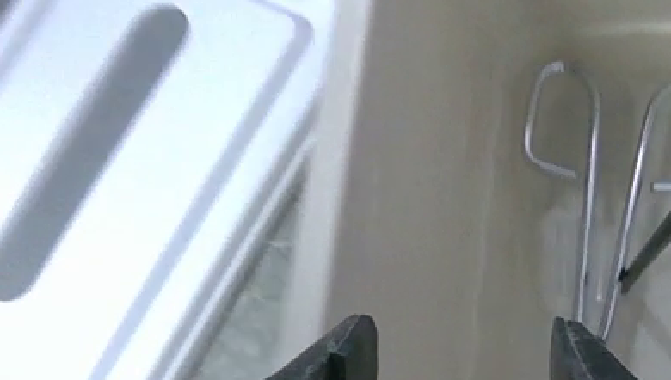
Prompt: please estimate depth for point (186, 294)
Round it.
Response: About 0.36 metres from the camera.

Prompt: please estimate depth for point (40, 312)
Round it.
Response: About 0.39 metres from the camera.

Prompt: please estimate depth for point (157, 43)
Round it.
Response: About 0.42 metres from the camera.

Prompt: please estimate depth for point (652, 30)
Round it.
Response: About 0.27 metres from the camera.

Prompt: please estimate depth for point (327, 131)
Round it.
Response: About 0.20 metres from the camera.

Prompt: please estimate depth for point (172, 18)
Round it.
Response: About 0.42 metres from the camera.

